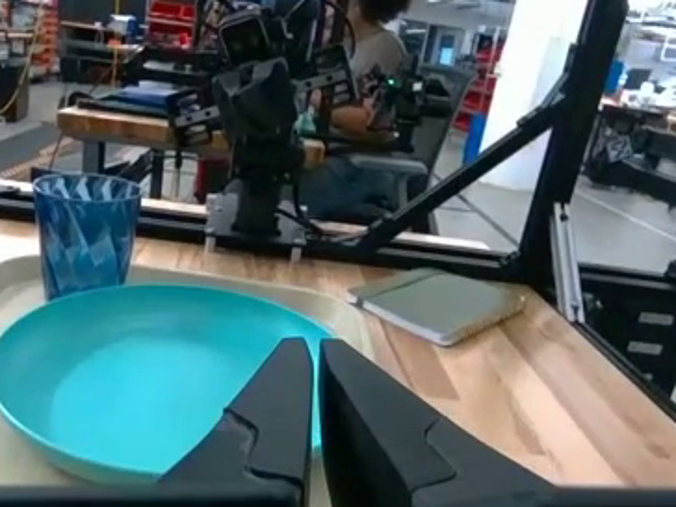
Q: Quick check: is the cup less than 0.2 meters wide?
[A] No [B] Yes
A: B
Q: camera fixed. does the cup move left or right to get centred horizontally?
[A] right [B] left
A: A
